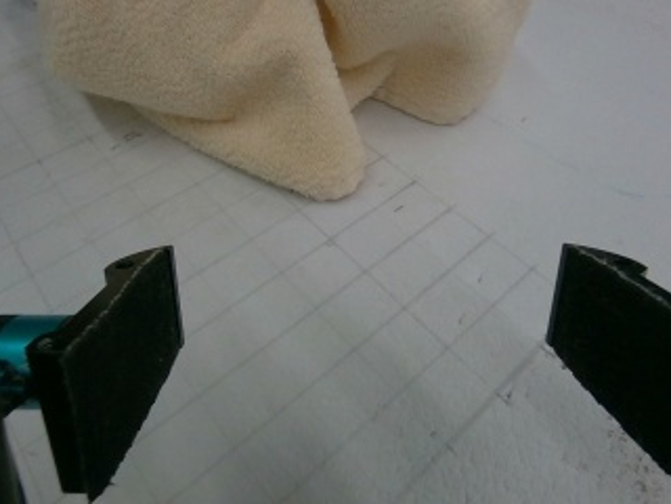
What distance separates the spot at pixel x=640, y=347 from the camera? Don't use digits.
eight centimetres
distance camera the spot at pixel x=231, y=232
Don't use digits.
eighteen centimetres
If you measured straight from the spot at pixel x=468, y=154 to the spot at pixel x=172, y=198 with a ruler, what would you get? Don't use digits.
thirteen centimetres
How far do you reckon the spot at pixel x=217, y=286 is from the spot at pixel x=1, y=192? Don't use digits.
eleven centimetres
